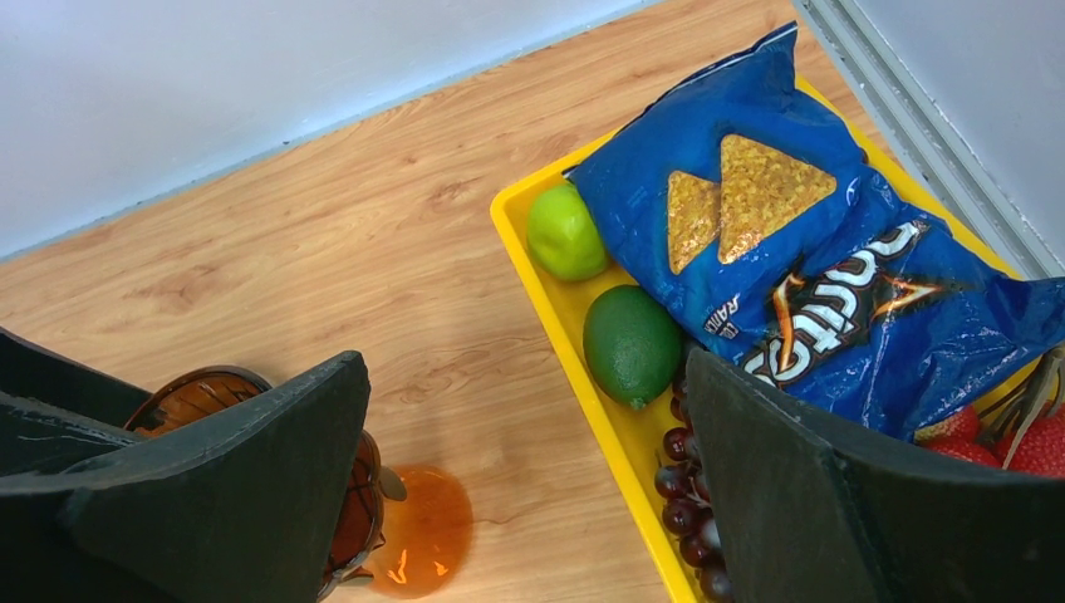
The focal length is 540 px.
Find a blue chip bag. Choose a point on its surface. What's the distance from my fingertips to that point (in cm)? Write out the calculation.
Where the fingertips would meet: at (505, 363), depth ~ 14.9 cm
Blue chip bag: at (855, 310), depth ~ 27.0 cm
Forward = object depth - fingertip depth = 27.0 - 14.9 = 12.1 cm
Right of the fingertips ~ 17.2 cm
Down from the fingertips ~ -1.2 cm
Straight-line distance = sqrt(forward**2 + right**2 + down**2) = sqrt(12.1**2 + 17.2**2 + (-1.2)**2) = 21.1 cm
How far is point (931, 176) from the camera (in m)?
0.41
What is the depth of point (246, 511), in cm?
8.7
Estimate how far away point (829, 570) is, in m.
0.08
